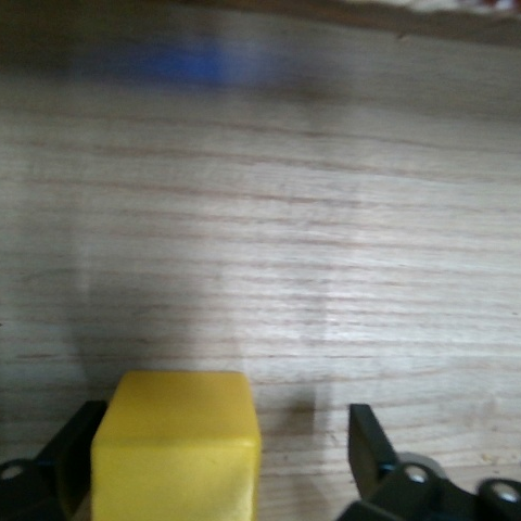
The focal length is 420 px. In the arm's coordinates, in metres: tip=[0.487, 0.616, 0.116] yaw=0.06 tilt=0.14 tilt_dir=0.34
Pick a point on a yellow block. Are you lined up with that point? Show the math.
Yellow block: pixel (176, 450)
Going straight down, the gripper lands at: (232, 415)
Offset right in the picture: about -0.019 m
Offset up in the picture: about 0.010 m (measured in the arm's xy plane; from this camera angle, the point appears below the landing spot)
Picture right, in the arm's axes = (cos(yaw), sin(yaw)) = (cos(0.06), sin(0.06)) = (0.998, 0.060)
Picture up, in the arm's axes = (-sin(yaw), cos(yaw)) = (-0.060, 0.998)
Move = offset right * picture right + offset up * picture up = -0.019 * (0.998, 0.060) + 0.010 * (-0.060, 0.998) = (-0.020, 0.009) m
Target = tip + move = (0.487, 0.616) + (-0.020, 0.009) = (0.467, 0.625) m
Length of the move = sqrt((-0.020)^2 + 0.009^2) = 0.022 m
Lined up (within 0.02 m)? 0.022 >= 0.02, so no
